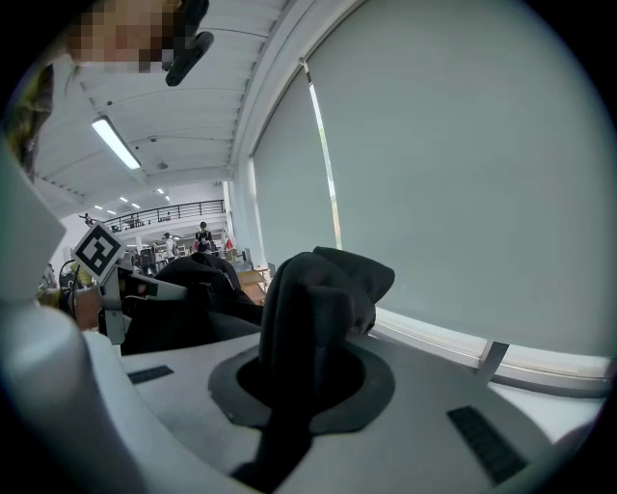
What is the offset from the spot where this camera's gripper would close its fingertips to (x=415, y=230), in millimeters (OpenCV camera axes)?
(417, -134, 376)

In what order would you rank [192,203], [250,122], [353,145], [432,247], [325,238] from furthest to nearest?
[192,203] → [250,122] → [325,238] → [353,145] → [432,247]

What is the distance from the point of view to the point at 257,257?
2.318m

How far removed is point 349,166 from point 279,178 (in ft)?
3.071

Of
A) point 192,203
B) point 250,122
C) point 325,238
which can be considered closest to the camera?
point 325,238

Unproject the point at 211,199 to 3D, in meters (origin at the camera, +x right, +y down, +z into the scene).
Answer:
(-3.439, -1.846, 4.460)

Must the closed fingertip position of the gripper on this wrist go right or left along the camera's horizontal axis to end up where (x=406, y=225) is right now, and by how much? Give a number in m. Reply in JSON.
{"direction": "right", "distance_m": 0.396}

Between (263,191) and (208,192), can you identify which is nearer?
(263,191)

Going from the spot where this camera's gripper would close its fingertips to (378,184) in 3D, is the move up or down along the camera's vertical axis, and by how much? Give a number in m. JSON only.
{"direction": "up", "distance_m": 0.346}

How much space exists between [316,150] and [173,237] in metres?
5.692

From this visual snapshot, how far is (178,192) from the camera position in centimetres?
384.5

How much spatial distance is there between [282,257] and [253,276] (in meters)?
0.436

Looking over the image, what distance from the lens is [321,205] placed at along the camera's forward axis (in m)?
0.925

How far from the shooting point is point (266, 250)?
7.083 ft

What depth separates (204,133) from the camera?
1.569m

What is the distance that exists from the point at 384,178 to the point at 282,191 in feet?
3.444

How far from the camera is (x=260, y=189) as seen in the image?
6.458ft

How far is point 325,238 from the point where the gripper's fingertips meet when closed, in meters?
0.871

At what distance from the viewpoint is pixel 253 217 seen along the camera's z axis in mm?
2256

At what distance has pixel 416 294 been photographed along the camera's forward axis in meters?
0.506

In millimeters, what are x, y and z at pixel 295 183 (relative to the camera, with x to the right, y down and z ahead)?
(-107, -562, 1146)

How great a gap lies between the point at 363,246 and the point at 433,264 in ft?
1.087

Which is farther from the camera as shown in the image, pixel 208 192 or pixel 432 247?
pixel 208 192

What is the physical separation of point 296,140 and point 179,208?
17.282 ft

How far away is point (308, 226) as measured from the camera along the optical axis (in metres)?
1.091

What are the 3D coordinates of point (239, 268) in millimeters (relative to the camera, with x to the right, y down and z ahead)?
(-1053, 271, 2098)

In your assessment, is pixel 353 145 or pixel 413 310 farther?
pixel 353 145
